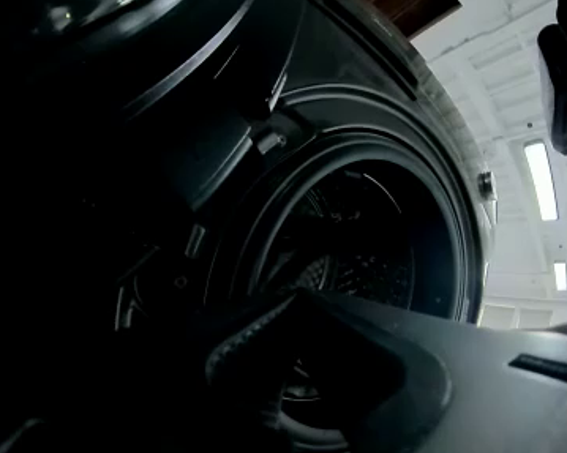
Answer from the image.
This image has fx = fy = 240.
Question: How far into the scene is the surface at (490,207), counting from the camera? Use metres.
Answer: 0.388 m.

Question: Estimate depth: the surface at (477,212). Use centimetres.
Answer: 34.1 cm.

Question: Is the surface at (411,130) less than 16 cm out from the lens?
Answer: No.

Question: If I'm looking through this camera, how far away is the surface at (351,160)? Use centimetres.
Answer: 22.7 cm.

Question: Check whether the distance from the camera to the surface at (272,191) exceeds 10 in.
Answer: No.

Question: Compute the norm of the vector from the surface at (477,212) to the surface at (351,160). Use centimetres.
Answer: 29.3 cm.

